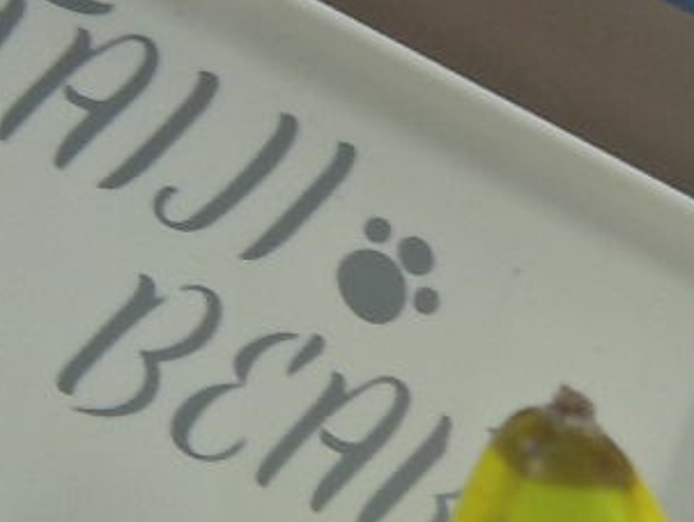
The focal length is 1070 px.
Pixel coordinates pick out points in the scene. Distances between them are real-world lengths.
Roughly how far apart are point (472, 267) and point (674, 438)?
0.052 m

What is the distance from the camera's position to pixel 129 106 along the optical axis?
0.201 metres

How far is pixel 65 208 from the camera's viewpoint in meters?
0.201

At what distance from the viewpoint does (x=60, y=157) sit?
20.1 centimetres

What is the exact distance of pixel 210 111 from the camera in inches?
7.93

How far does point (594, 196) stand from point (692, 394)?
43 millimetres

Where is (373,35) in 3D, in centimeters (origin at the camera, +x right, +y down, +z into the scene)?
(0.5, -4.2, 19.7)

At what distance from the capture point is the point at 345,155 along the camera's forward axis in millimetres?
202

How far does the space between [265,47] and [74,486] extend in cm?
8.7

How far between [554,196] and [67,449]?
0.101 m

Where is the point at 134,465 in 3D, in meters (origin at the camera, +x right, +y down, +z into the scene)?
(-0.038, 0.037, 0.202)

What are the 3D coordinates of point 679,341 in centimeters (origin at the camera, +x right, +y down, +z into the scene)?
(6.5, 1.6, 20.4)

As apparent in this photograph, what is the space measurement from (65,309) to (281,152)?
0.048m

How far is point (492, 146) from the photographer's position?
0.657 ft

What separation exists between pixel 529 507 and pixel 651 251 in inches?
3.64

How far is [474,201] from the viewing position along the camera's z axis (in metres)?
0.203

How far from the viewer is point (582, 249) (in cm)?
20.3

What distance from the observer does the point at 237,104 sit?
0.202 metres
